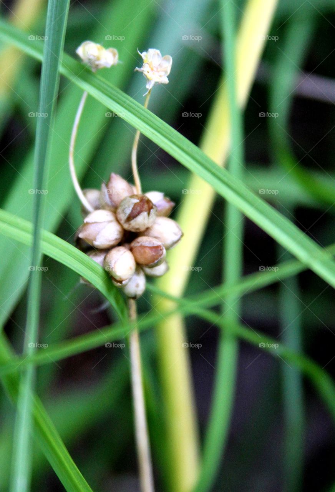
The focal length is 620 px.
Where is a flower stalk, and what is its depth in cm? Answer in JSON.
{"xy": [72, 157], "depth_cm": 7.8}
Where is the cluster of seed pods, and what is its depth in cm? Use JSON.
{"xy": [128, 233], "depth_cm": 7.7}
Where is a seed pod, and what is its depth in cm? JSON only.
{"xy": [101, 229], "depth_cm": 7.3}
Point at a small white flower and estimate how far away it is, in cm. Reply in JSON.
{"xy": [155, 67], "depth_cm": 7.4}
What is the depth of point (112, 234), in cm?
7.3
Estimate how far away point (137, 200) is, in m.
0.072
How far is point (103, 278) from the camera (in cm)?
7.2
